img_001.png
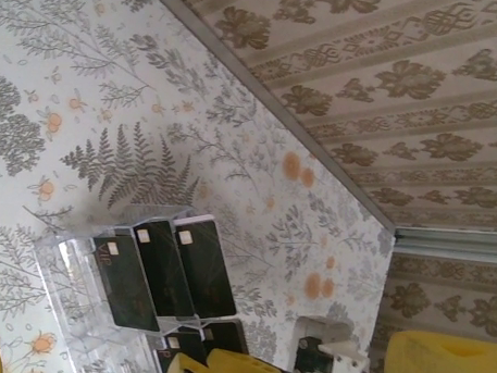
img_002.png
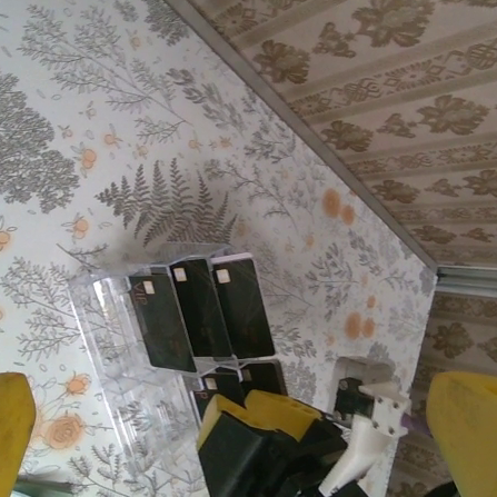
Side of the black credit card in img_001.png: left.
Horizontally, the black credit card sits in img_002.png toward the left.
